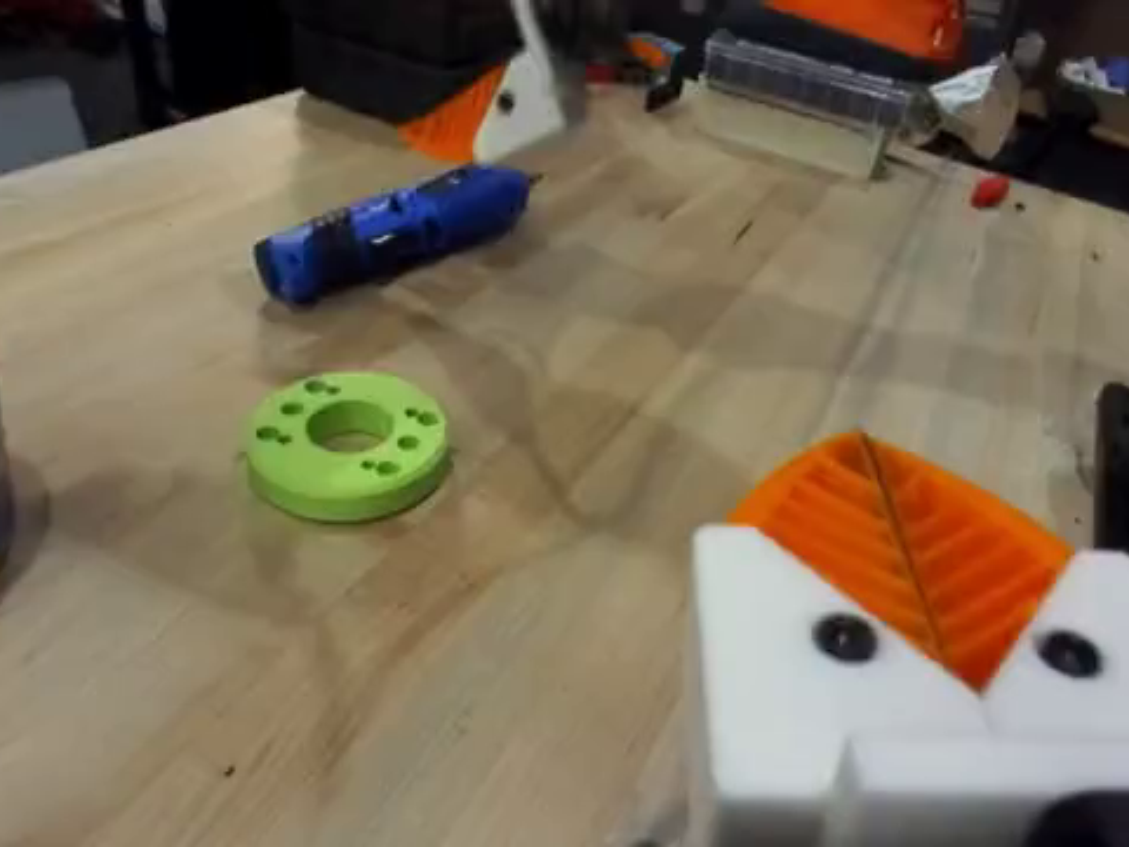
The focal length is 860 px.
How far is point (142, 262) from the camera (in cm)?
50.6
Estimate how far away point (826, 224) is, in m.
0.720
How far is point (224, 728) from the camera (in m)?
0.290
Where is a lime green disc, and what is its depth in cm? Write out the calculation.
Position in the image: (349, 457)
Edges: (248, 447), (448, 447)
Size in the image = 448 − 248 = 200 px
Real size ≈ 8.4 cm
Depth = focal length × real size ÷ size in the image = 860 × 8.4 ÷ 200 = 36.1 cm
